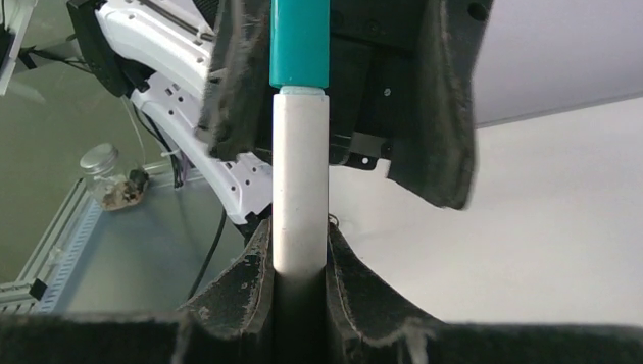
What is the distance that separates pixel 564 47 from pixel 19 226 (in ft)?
5.067

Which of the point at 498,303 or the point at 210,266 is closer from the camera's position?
the point at 498,303

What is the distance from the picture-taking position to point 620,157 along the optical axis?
0.631m

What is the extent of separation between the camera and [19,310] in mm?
717

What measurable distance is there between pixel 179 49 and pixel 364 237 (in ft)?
1.290

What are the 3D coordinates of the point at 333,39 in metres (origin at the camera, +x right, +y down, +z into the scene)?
(0.004, -0.056, 0.172)

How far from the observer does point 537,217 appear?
23.43 inches

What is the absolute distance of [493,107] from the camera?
0.799m

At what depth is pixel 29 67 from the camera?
729 millimetres

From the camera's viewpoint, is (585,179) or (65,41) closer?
(585,179)

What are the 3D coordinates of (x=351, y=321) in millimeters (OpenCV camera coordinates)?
(5, 23, 72)

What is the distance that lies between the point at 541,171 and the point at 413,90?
551mm

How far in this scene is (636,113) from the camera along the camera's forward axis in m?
0.682

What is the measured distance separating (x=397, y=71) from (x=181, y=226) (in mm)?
661

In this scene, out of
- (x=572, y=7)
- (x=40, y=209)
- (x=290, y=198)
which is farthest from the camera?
(x=40, y=209)

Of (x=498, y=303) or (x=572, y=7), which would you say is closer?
(x=498, y=303)

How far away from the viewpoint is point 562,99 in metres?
0.785

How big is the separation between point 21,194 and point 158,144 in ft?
2.287

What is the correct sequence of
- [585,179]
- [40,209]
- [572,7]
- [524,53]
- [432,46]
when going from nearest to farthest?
[432,46], [585,179], [572,7], [524,53], [40,209]

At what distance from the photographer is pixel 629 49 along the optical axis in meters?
0.719

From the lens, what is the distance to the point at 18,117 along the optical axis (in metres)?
1.062

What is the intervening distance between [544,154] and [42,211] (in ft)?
4.366

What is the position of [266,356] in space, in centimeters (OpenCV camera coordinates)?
(-1.0, 3.1, 7.9)
